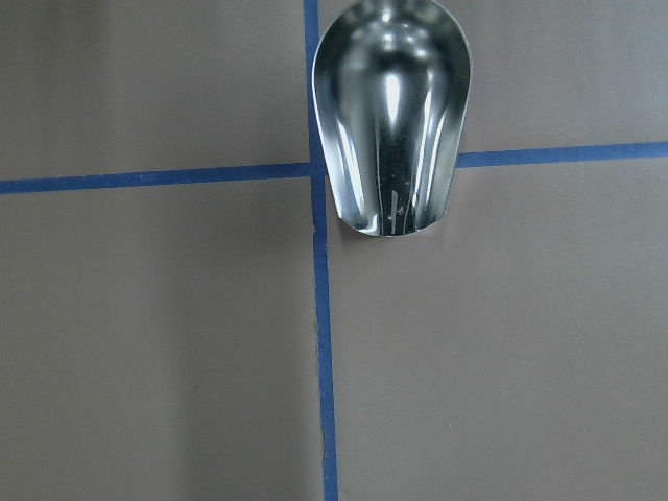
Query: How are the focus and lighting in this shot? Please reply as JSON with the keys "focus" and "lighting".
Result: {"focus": "mostly sharp", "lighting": "somewhat dim, with bright reflections on the metal"}
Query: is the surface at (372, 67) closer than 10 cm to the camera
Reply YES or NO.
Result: NO
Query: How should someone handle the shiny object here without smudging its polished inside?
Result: Hold it by its outer edges.
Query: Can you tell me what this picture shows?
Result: A shiny metal scoop lies on a plain greyish-brown surface marked with crossing blue lines.
